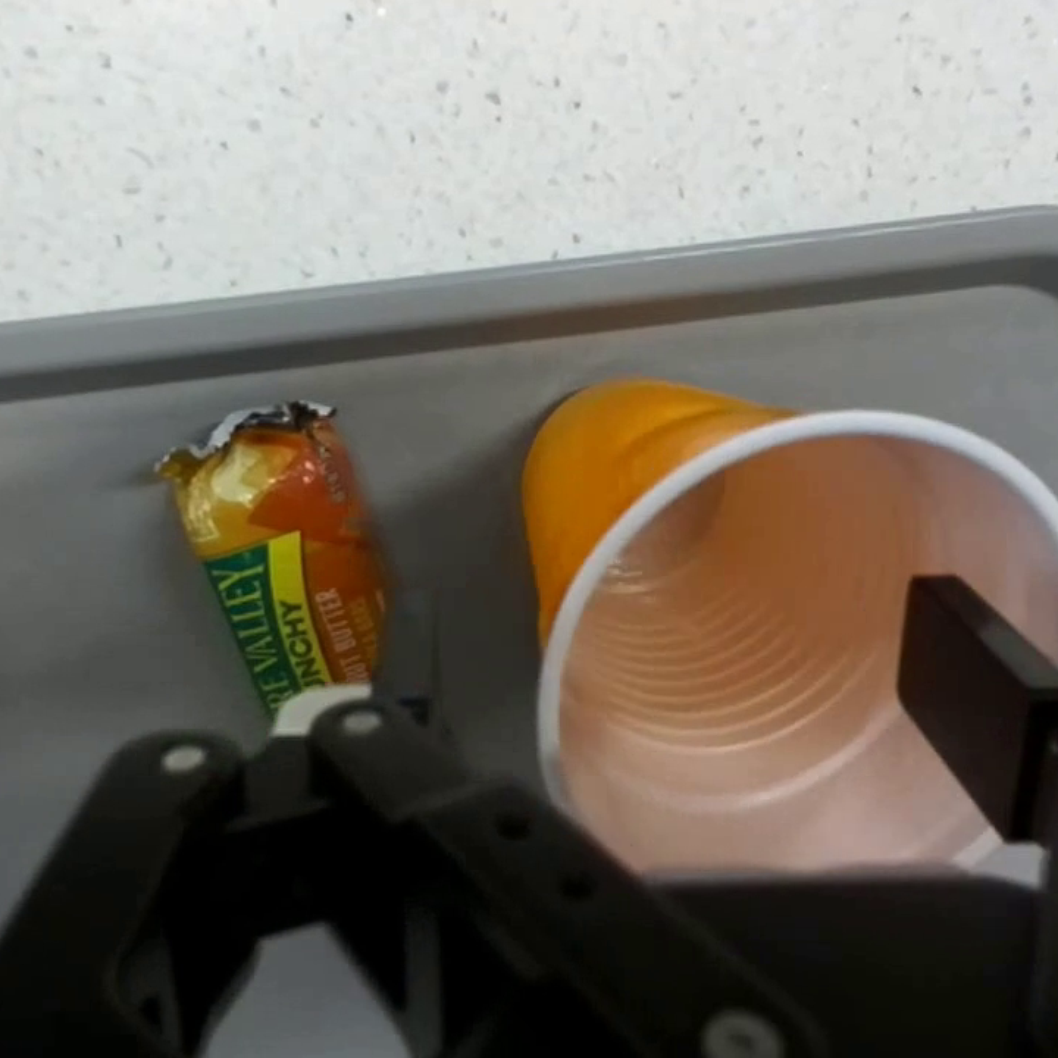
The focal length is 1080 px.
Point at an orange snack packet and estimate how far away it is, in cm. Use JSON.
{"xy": [266, 490], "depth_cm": 25.0}
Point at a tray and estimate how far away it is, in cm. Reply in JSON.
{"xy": [1011, 321], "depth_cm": 27.8}
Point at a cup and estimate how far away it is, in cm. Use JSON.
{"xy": [736, 523], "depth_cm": 26.2}
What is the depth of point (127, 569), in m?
0.274
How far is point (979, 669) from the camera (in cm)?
13.9
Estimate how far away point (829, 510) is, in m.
0.220
